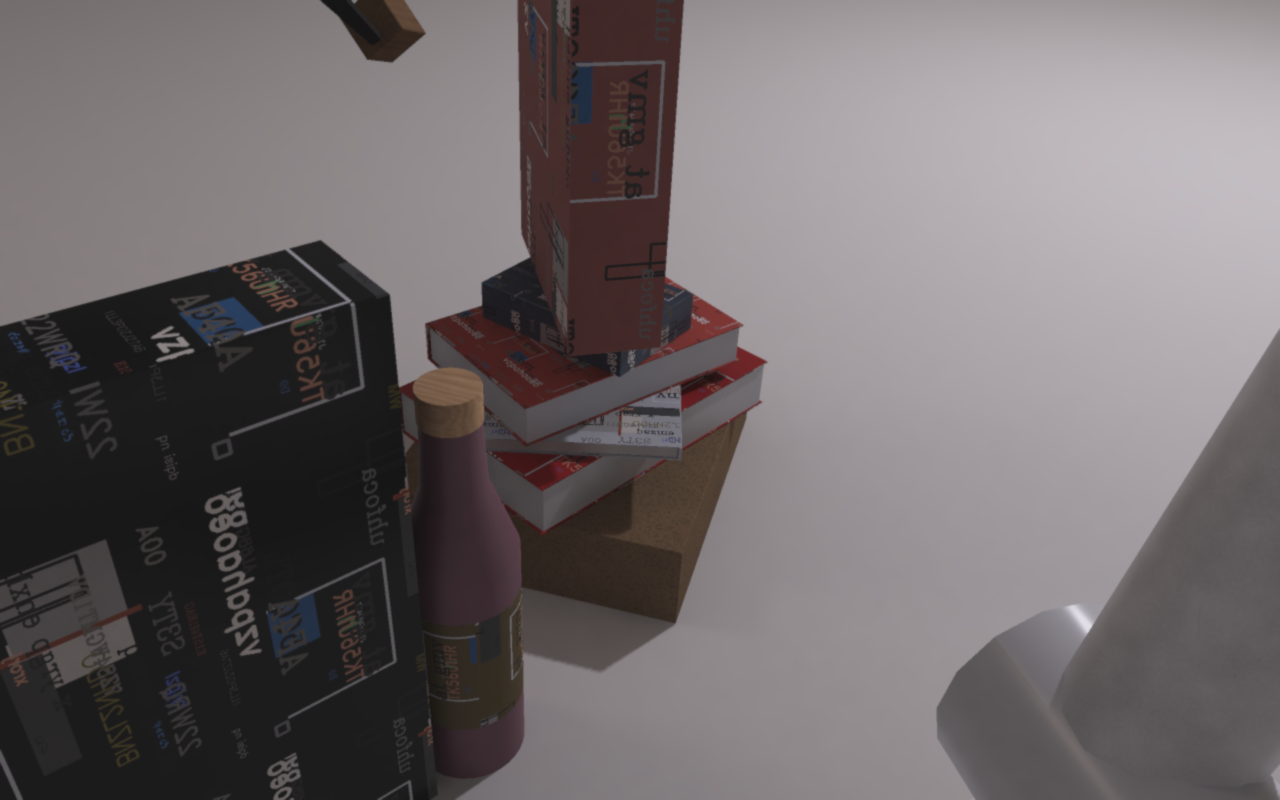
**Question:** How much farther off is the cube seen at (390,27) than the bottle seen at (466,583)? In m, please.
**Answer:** roughly 0.177 meters

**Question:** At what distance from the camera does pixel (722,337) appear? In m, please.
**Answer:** roughly 0.713 meters

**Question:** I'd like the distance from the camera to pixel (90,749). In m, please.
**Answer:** roughly 0.400 meters

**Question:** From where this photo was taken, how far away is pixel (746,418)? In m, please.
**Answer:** roughly 0.860 meters

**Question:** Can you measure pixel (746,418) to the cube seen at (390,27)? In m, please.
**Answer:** roughly 0.395 meters

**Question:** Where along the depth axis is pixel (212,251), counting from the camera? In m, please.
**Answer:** roughly 1.055 meters

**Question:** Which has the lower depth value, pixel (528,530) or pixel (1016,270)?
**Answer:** pixel (528,530)

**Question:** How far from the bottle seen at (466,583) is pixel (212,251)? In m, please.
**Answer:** roughly 0.697 meters

